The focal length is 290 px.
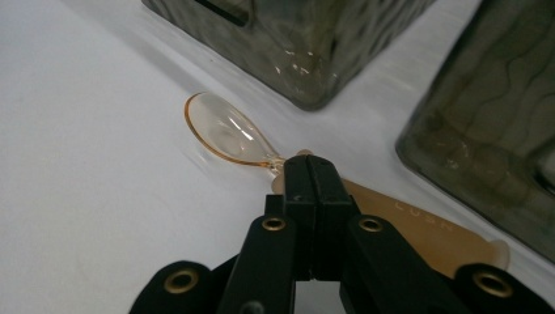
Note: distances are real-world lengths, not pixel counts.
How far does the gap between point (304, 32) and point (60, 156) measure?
4.88 inches

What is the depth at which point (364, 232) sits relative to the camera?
0.066 meters

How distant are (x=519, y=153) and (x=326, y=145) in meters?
0.066

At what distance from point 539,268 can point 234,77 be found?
0.149 metres

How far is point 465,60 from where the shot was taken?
74 mm

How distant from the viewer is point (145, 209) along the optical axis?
0.117 meters

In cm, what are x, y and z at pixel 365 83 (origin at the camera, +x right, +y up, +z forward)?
(4.5, 3.7, 14.4)

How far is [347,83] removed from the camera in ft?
0.474

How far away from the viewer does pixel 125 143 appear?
13.4 centimetres

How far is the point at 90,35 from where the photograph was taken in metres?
0.175

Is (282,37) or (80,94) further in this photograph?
(80,94)

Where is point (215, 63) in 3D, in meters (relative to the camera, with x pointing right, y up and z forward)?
(-0.034, 0.051, 0.156)

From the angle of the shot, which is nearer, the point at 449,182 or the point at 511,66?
the point at 511,66

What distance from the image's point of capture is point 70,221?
0.117 m

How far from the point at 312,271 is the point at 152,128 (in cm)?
10.3

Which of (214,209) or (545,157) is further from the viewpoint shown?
(214,209)

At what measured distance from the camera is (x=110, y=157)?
13.1 centimetres

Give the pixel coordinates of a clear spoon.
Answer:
(225,135)
